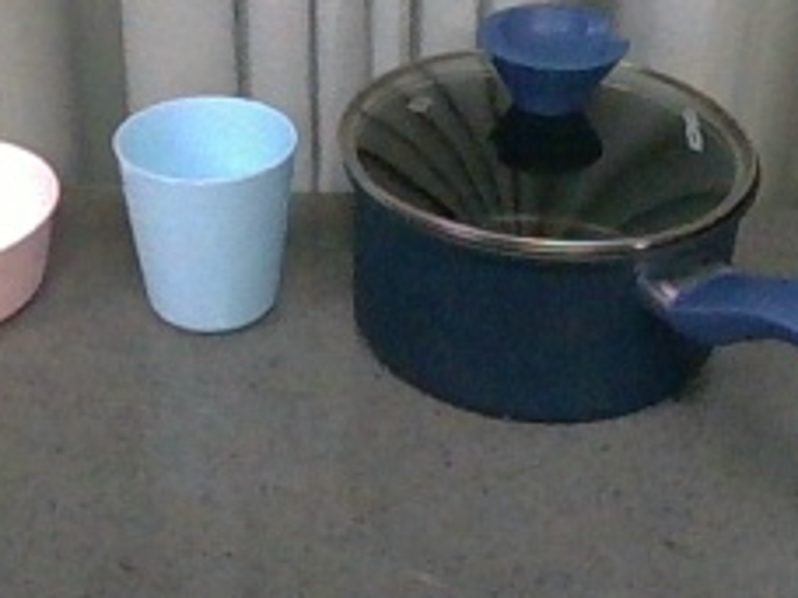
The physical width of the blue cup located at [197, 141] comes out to 6 cm.
